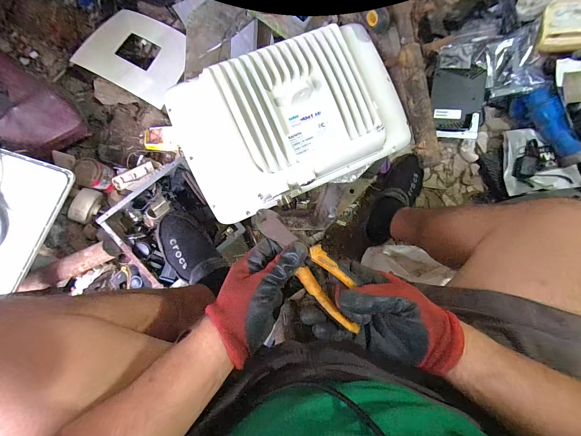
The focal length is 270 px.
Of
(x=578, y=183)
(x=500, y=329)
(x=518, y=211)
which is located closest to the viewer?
(x=500, y=329)

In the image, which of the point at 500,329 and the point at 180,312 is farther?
the point at 180,312

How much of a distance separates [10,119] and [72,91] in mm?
190

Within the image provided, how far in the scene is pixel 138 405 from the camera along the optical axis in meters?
0.221

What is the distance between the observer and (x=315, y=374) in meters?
0.302

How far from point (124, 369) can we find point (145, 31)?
0.916 m

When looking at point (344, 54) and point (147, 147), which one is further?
point (147, 147)

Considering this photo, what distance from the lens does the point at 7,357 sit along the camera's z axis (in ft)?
0.736

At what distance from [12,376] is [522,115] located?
1.166 metres

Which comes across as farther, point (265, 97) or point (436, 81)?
point (436, 81)

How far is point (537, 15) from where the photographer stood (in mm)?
761

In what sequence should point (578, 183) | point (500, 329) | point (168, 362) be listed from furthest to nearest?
point (578, 183) → point (500, 329) → point (168, 362)

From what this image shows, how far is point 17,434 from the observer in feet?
0.691

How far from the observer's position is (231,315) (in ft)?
0.845

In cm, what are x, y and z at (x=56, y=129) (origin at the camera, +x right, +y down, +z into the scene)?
(-62.0, -23.5, 70.2)

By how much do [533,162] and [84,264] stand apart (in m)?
1.198

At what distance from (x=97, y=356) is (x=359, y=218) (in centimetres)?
67.2

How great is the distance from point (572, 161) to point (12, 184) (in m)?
1.422

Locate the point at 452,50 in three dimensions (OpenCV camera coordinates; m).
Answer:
(0.491, -0.508, 0.804)

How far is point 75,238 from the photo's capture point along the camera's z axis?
2.266 feet

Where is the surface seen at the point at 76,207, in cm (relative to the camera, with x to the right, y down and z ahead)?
(-51.9, -2.4, 64.1)

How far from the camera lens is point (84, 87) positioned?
803 millimetres

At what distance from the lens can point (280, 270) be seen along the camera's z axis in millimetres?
287
